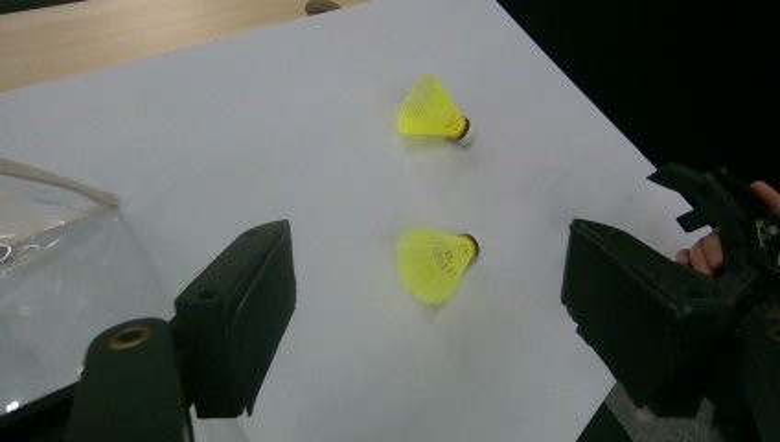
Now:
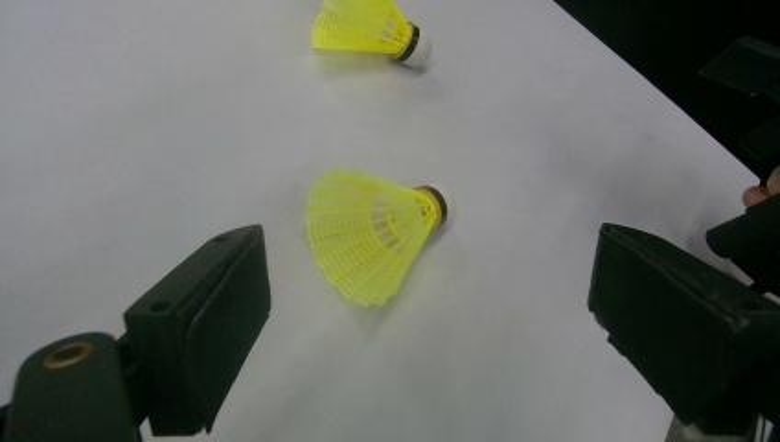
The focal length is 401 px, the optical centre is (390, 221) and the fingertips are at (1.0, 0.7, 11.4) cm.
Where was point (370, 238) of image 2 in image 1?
[431, 263]
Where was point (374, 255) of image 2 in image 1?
[433, 273]
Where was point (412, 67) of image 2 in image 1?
[463, 144]
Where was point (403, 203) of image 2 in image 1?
[452, 243]
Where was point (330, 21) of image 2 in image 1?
[411, 113]
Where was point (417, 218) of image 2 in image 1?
[460, 253]
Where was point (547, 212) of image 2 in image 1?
[546, 252]
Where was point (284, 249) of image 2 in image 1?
[381, 266]
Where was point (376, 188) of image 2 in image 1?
[435, 233]
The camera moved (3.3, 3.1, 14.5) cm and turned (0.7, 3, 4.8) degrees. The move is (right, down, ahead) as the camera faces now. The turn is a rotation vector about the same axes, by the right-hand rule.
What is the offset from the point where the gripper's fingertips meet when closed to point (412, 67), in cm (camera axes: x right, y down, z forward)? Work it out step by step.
In image 1: (463, 144)
Lens distortion: small
With the camera's turn undone = (463, 144) rotated by (-0.7, -3, -4.8) degrees = (435, 145)
Shift in y = 145 − 67 = 78 px
Pixels from centre = 145 − 221 = -76 px
Depth = (focal length × move down − pixels from centre × move ahead) / shift = (401 × 3.1 − (-76) × 14.5) / 78 = (1243.1 − (-1102)) / 78 = 2345.1 / 78 = 30.1 cm
Right of the camera = (x − centre x) × depth / focal length = (412 − 390) × 30.1 / 401 = 1.7 cm
Down from the camera = (y − centre y) × depth / focal length = (67 − 221) × 30.1 / 401 = -11.6 cm
From the fingertips = (right, down, depth) − fingertips = (1.7, -11.6, 30.1) − (1.0, 0.7, 11.4) = (0.7, -12.3, 18.7) cm
Between the fingers? no
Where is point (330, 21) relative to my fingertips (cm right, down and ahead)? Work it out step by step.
In image 1: (411, 113)
Lens distortion: small
With the camera's turn undone = (411, 113) rotated by (-0.7, -3, -4.8) degrees = (381, 118)
Shift in y = 118 − 21 = 97 px
Pixels from centre = 118 − 221 = -103 px
Depth = (focal length × move down − pixels from centre × move ahead) / shift = (401 × 3.1 − (-103) × 14.5) / 97 = (1243.1 − (-1493.5)) / 97 = 2736.6 / 97 = 28.2 cm
Right of the camera = (x − centre x) × depth / focal length = (330 − 390) × 28.2 / 401 = -4.2 cm
Down from the camera = (y − centre y) × depth / focal length = (21 − 221) × 28.2 / 401 = -14.1 cm
From the fingertips = (right, down, depth) − fingertips = (-4.2, -14.1, 28.2) − (1.0, 0.7, 11.4) = (-5.2, -14.8, 16.8) cm
Between the fingers? no
